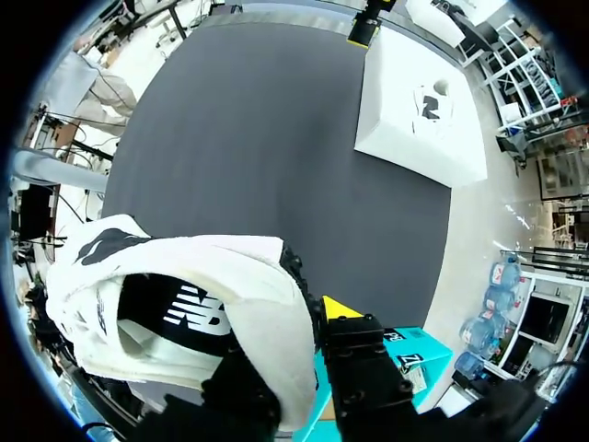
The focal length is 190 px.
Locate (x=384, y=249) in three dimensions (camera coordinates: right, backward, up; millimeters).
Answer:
(168, -405, -50)

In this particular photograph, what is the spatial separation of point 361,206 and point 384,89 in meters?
0.244

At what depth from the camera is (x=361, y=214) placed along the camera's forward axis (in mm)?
399

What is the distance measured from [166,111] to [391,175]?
1.990ft

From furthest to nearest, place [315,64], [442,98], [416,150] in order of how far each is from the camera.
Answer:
[315,64] > [442,98] > [416,150]

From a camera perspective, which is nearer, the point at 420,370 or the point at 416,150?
the point at 416,150

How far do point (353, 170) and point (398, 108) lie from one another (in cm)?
16.9

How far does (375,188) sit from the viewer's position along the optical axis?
0.403 meters

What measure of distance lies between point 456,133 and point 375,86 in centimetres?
24.5

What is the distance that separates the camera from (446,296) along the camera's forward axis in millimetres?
1078

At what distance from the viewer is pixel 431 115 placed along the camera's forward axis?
36.5 centimetres

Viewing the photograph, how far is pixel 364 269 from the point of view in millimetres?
400

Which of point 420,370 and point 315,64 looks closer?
point 420,370

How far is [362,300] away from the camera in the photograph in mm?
399

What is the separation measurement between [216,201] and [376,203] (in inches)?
13.39

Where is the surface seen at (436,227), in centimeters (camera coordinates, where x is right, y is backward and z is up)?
(33.3, -42.4, -0.3)

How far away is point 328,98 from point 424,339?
625 mm

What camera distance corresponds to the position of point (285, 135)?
0.381 m

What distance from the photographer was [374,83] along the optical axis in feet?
1.011

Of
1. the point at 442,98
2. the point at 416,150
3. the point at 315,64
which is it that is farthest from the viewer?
the point at 315,64

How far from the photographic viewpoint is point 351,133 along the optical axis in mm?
398

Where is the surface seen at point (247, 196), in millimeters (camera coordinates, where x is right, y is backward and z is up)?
(-123, -371, 60)
